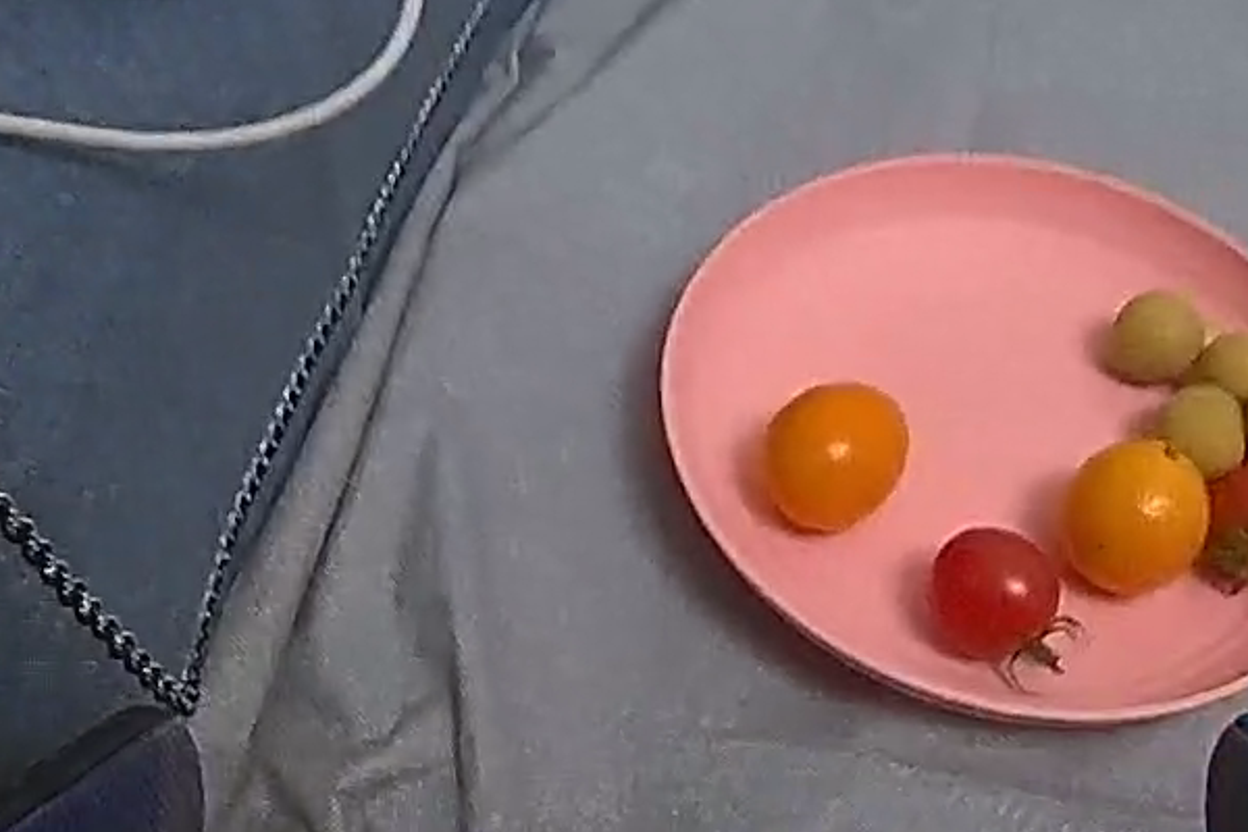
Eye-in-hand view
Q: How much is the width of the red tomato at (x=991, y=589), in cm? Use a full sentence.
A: The width of the red tomato at (x=991, y=589) is 3.1 cm.
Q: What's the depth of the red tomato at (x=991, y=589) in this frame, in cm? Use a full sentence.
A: The red tomato at (x=991, y=589) is at a depth of 36.2 cm.
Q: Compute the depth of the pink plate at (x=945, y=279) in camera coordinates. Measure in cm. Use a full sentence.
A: Seen from the camera, the pink plate at (x=945, y=279) lies at a depth of 45.7 cm.
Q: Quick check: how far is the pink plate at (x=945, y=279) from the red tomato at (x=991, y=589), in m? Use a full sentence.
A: A string stretched from the pink plate at (x=945, y=279) to the red tomato at (x=991, y=589) would measure 0.124 m.
